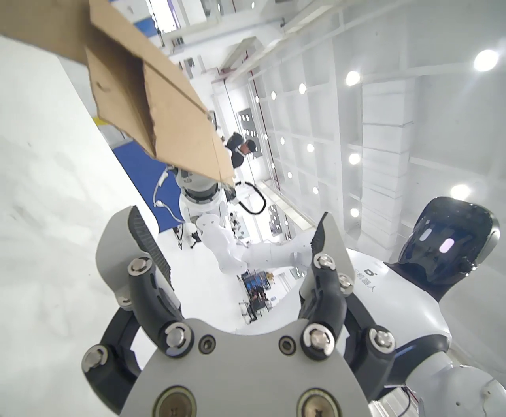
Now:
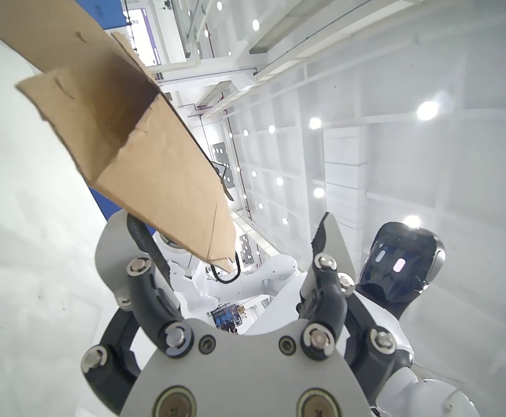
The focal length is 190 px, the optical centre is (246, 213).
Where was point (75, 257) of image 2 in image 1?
hidden
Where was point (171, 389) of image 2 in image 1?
on the gripper
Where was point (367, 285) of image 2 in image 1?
[407, 265]
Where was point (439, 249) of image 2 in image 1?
[494, 229]
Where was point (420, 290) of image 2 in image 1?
[467, 273]
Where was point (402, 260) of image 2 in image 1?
[451, 240]
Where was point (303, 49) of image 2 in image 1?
out of view
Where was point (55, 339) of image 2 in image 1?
[106, 310]
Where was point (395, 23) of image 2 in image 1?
out of view
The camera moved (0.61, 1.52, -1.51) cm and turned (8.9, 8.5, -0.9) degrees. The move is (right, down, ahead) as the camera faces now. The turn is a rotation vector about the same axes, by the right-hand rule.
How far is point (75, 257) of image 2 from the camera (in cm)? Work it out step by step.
Same point in image 1: hidden, so can't triangulate
Estimated depth ≈ 39.4 cm
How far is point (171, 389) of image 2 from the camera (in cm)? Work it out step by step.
Same point in image 1: it moves with the camera, so can't triangulate
Estimated depth ≈ 5.0 cm
